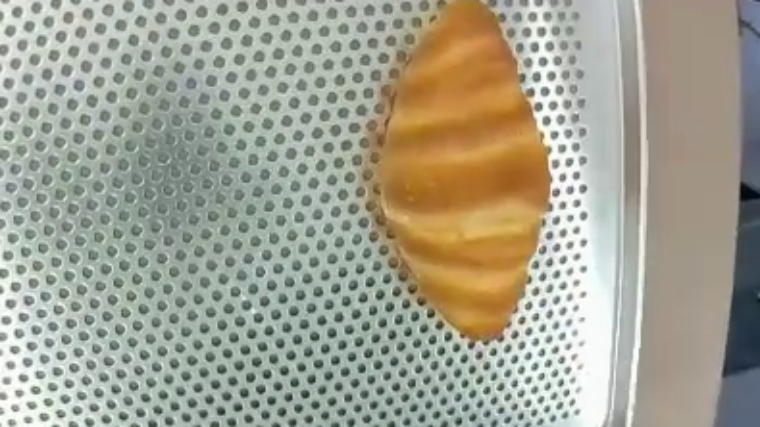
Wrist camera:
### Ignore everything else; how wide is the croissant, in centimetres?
7.1 cm.

